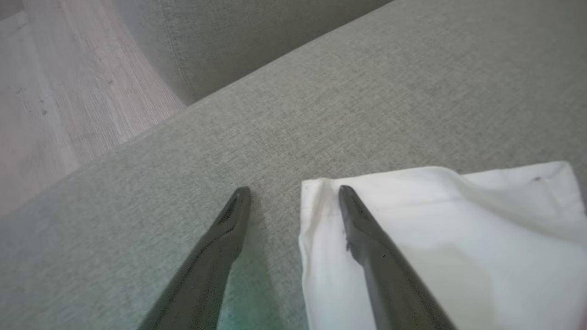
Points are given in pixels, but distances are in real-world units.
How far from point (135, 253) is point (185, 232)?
23 mm

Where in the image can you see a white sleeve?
(435, 220)

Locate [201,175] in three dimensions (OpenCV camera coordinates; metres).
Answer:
(-0.045, 0.000, 0.109)

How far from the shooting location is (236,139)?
0.375 feet

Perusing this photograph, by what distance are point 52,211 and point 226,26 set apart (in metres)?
0.208

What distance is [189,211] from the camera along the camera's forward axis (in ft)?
0.335

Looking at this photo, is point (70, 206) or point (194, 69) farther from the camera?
point (194, 69)

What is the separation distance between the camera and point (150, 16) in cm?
18.9

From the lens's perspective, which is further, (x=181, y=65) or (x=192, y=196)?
(x=181, y=65)

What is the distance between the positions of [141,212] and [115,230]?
0.043 ft

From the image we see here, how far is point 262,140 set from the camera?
11.2cm

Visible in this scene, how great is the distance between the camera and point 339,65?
128 millimetres

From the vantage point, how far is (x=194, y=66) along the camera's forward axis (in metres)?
0.232

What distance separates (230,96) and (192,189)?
0.054 metres

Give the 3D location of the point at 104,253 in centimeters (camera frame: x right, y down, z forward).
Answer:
(-8.3, 3.5, 9.5)

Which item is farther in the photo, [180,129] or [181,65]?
[181,65]

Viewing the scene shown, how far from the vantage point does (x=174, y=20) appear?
0.646 feet

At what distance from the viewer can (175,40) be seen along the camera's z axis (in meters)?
0.207
